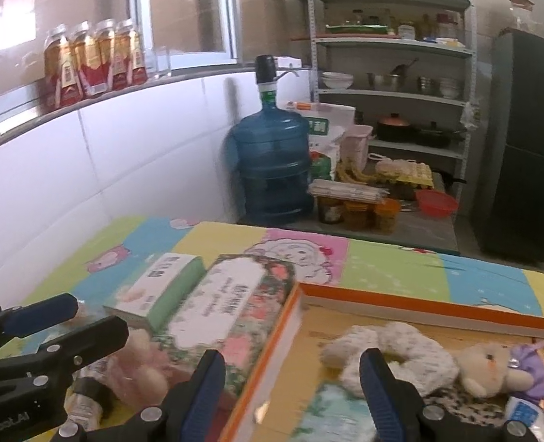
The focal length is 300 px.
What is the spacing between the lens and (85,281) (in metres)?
0.401

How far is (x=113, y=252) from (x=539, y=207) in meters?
2.093

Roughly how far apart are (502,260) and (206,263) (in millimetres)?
1965

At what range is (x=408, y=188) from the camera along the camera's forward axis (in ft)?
4.042

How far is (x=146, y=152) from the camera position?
69.0 centimetres

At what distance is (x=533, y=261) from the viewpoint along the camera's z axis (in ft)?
4.699

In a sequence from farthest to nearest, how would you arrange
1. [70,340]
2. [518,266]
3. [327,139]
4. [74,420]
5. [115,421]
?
[518,266], [327,139], [115,421], [74,420], [70,340]

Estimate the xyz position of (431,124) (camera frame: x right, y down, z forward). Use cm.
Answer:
(103.7, -69.8, 172.5)

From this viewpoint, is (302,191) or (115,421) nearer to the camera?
(115,421)

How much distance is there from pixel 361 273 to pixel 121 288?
0.268m

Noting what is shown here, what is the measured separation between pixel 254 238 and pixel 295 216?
65.6 centimetres

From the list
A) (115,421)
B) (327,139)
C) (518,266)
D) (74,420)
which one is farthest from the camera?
(518,266)

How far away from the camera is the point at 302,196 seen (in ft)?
3.518

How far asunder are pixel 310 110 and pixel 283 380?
1.228 metres

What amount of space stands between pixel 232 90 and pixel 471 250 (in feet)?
5.542

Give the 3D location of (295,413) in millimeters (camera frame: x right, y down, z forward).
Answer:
(16, 145, 192)

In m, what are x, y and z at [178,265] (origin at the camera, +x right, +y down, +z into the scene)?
(-0.090, 0.040, 0.274)

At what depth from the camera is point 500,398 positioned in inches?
5.71

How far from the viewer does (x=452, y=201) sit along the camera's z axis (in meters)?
1.055

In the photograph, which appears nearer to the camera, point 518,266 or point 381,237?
point 381,237

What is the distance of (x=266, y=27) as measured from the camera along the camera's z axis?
61.52 inches

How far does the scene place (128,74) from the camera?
58.3cm

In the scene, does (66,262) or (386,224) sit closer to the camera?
(66,262)
